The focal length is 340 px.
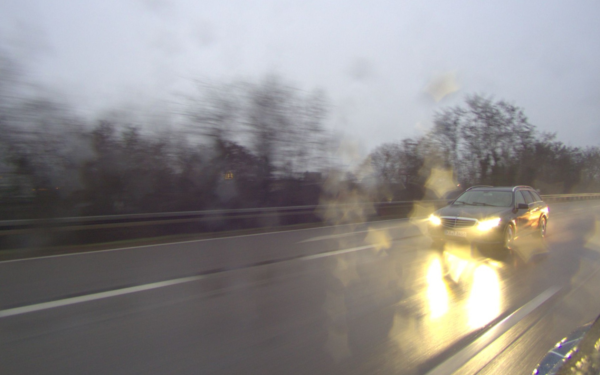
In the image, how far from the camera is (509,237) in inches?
320

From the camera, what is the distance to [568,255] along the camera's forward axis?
7.58 m

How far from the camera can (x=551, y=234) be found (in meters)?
10.2

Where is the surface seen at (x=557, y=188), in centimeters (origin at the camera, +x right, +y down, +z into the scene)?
(3045, 7, 4201)

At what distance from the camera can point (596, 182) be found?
2260 inches

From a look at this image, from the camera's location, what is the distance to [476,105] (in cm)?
3059

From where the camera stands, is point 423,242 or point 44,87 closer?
point 423,242

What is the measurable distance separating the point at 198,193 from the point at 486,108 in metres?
26.4

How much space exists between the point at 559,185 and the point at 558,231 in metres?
39.5

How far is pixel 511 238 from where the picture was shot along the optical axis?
8403 mm

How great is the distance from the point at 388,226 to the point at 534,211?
14.5 feet

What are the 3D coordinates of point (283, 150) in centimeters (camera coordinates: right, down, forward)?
(-89, -191, 1850)

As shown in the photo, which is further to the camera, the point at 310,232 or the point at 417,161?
the point at 417,161

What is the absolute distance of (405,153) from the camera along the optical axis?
30191 millimetres

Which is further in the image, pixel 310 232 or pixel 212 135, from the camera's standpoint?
pixel 212 135

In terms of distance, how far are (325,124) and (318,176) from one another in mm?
3693

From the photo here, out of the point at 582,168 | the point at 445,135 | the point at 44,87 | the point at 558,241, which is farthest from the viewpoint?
the point at 582,168

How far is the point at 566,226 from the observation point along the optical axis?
12.8 metres

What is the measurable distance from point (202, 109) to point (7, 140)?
7.24m

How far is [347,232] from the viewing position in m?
10.9

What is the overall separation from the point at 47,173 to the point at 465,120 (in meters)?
31.1

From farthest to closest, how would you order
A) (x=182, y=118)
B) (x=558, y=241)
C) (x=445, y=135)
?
(x=445, y=135) > (x=182, y=118) > (x=558, y=241)

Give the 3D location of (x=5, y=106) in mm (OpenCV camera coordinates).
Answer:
(-9727, -2573, 10847)
